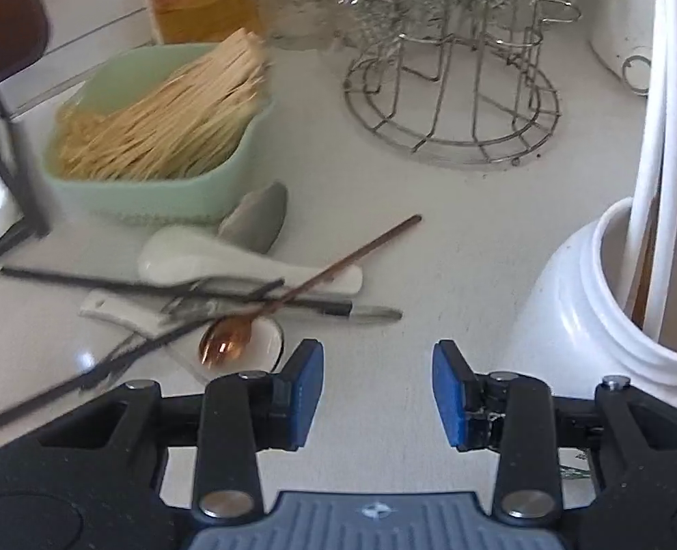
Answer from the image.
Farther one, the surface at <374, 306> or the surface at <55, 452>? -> The surface at <374, 306>.
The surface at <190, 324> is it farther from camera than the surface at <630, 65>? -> No.
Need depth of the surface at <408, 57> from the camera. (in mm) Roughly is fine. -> Approximately 398 mm.
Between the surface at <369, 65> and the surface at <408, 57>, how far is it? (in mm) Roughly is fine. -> Approximately 34 mm.
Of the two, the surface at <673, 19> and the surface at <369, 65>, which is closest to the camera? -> The surface at <673, 19>.
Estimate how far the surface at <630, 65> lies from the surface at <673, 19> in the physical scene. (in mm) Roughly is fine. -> Approximately 289 mm.
